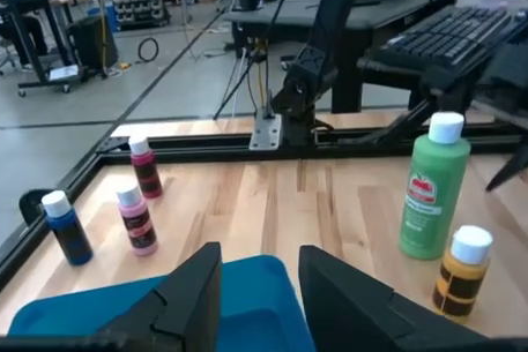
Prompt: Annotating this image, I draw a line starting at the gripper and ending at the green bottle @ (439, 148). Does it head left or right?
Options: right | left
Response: right

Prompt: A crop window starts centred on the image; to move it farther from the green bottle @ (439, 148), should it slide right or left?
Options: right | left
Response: left

